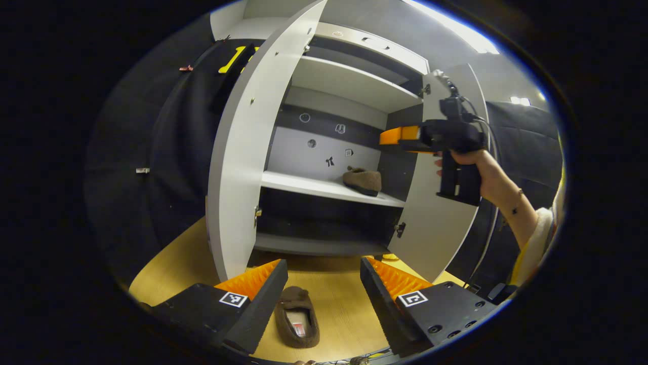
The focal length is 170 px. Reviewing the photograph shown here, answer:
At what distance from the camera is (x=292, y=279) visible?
0.441 m

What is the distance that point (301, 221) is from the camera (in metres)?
0.643

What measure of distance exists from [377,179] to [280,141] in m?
0.425

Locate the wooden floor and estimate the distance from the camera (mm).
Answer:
(339, 294), 402 mm

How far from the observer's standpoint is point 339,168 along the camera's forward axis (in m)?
0.721

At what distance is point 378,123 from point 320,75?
1.261ft

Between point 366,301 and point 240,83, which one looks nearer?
point 240,83

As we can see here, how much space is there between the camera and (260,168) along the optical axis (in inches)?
14.07

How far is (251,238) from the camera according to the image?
35.2 centimetres

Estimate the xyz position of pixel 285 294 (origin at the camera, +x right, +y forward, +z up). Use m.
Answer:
(-0.101, 0.331, -0.333)

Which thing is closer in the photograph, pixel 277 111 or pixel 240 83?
pixel 240 83

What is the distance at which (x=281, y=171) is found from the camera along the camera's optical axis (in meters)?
0.670

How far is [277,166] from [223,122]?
0.538 metres

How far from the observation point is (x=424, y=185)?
43.3 cm

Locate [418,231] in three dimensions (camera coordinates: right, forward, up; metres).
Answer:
(0.290, 0.412, -0.163)

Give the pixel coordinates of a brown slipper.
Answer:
[296,317]

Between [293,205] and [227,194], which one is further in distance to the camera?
[293,205]

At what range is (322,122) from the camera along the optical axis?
0.660 metres

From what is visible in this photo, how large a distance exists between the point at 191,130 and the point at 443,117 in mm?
1195
